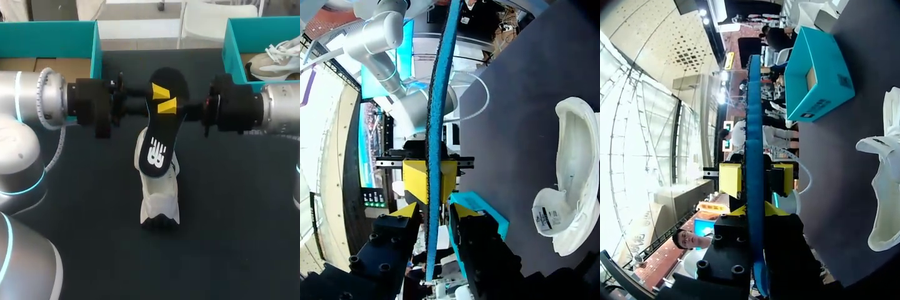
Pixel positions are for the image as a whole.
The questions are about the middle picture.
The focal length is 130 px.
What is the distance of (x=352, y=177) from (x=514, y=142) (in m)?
6.64

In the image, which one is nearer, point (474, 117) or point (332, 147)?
point (474, 117)

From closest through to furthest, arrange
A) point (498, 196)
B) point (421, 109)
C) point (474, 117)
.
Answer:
point (421, 109)
point (498, 196)
point (474, 117)

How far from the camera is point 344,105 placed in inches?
164.59

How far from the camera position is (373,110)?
17.912 ft

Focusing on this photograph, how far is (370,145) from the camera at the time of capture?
18.075ft

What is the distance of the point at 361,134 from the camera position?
17.532 ft

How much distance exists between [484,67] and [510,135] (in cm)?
183.5

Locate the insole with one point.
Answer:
(437, 125)

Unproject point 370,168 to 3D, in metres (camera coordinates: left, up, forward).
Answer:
(3.799, -0.889, 5.533)

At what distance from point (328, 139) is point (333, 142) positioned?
0.996 feet

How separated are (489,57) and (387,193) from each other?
649.4 centimetres

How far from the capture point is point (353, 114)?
185.86 inches

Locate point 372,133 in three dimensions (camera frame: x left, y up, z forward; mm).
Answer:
(3659, 818, 5514)

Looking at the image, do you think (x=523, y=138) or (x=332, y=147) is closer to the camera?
(x=523, y=138)

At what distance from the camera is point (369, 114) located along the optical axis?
5401mm

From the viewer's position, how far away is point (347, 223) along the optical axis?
3849 millimetres

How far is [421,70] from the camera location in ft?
11.12
